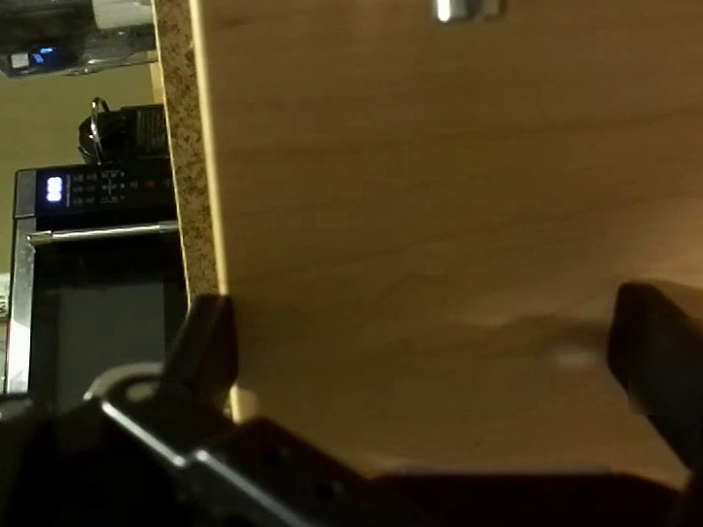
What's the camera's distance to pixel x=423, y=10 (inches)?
About 5.4 inches.

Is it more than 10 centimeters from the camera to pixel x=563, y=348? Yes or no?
Yes.

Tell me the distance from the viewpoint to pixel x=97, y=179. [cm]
98.6 centimeters.

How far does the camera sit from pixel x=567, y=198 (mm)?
That's 153 millimeters.

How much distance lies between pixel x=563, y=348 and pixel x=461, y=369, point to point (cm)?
That's roughly 2.3 centimeters.

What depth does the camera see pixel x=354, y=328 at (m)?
It's roughly 0.158 meters from the lens.

